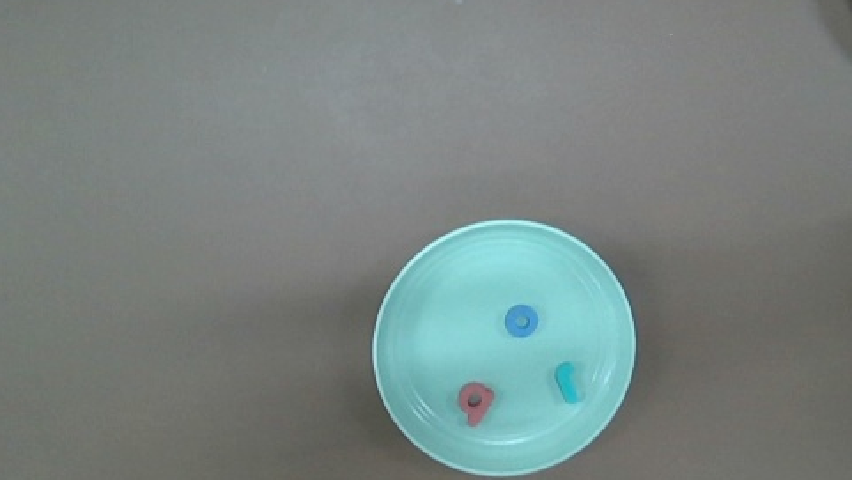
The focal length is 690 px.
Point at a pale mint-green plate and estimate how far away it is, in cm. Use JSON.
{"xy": [443, 339], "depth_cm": 52.9}
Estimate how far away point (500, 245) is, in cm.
52.0
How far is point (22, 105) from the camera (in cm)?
48.0
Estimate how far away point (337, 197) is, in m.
0.511
